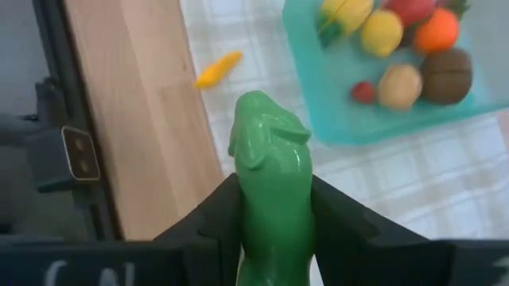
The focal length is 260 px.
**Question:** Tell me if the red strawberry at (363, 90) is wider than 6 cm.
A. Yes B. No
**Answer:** B.

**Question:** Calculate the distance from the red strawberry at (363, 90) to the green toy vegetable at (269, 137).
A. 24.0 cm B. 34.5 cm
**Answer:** A.

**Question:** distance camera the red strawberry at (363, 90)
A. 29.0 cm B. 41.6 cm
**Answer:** A.

